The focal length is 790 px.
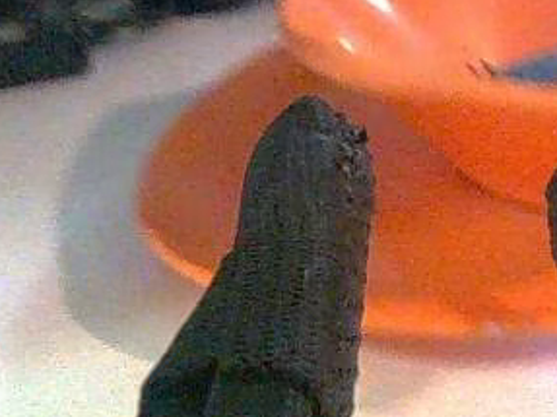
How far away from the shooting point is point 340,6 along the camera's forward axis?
25.0cm

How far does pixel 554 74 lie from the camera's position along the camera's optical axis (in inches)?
9.52

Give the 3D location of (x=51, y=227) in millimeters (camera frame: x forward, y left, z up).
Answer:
(268, 71, -6)

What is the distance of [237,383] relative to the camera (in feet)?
0.208

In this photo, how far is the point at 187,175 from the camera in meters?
0.242

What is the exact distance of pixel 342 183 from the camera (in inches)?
3.39

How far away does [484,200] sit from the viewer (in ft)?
0.749

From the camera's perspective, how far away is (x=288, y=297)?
0.223ft

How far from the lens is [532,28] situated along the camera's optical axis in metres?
0.277

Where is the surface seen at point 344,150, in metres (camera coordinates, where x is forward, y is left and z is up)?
(0.091, -0.008, 0.007)

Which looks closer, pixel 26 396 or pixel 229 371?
pixel 229 371

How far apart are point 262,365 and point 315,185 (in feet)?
0.080

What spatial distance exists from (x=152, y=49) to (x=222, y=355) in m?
0.358

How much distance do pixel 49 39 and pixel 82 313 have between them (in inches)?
7.49

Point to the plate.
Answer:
[447,256]
